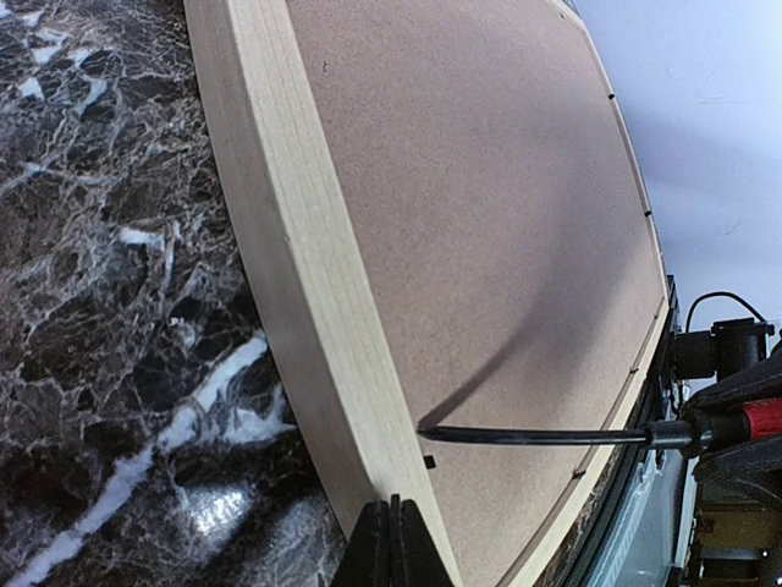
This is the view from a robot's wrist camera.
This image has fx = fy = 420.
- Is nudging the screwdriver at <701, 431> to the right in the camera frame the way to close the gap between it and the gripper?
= no
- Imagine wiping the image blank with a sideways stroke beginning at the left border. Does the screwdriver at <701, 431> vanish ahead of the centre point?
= no
